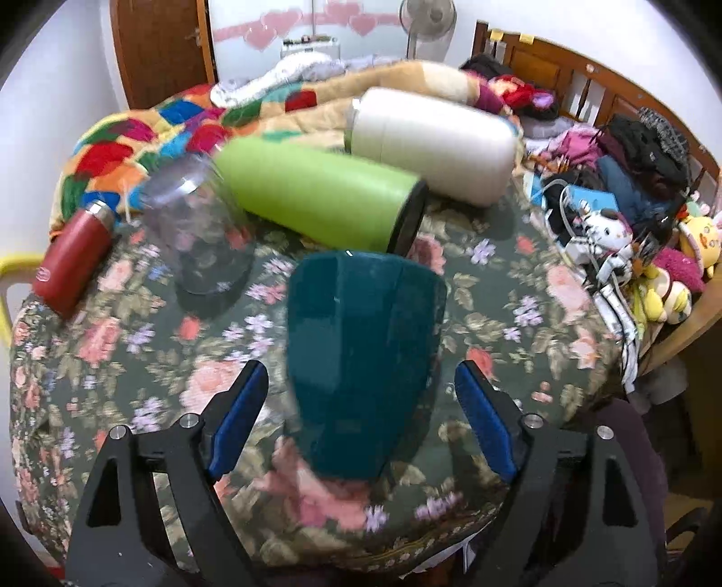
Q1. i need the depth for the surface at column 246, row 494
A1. 0.111m

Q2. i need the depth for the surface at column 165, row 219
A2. 0.127m

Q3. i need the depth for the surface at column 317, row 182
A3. 0.161m

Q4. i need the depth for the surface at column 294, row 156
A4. 0.171m

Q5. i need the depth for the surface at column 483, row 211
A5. 0.231m

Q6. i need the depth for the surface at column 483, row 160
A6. 0.176m

